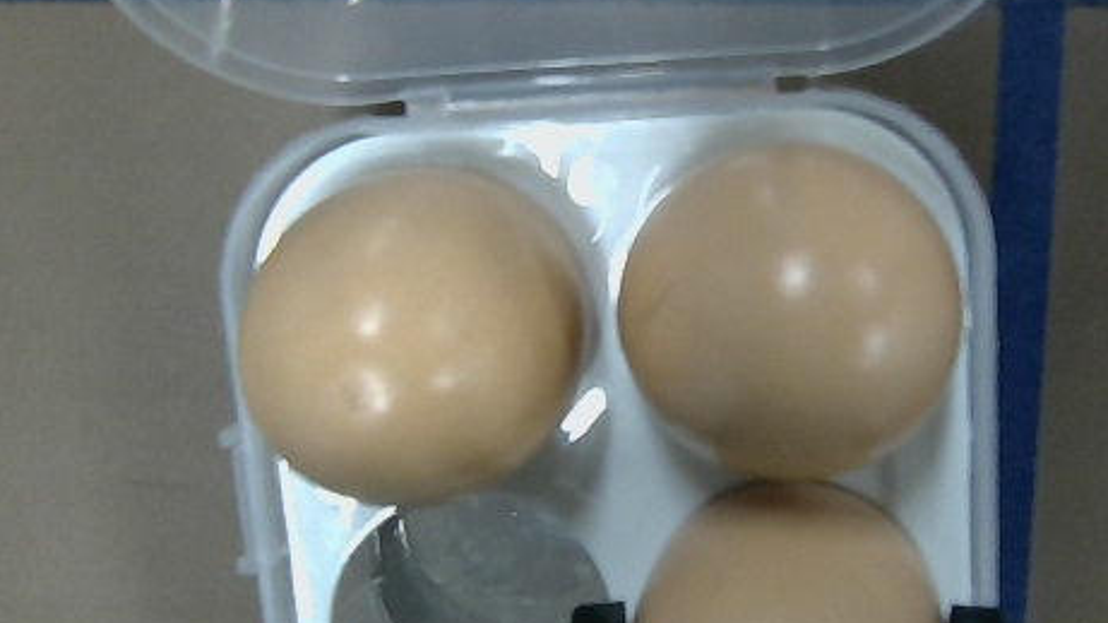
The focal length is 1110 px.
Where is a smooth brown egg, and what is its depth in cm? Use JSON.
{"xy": [412, 335], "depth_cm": 12.3}
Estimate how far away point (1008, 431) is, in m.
0.183
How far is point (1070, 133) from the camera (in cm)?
17.4
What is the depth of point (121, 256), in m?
0.182
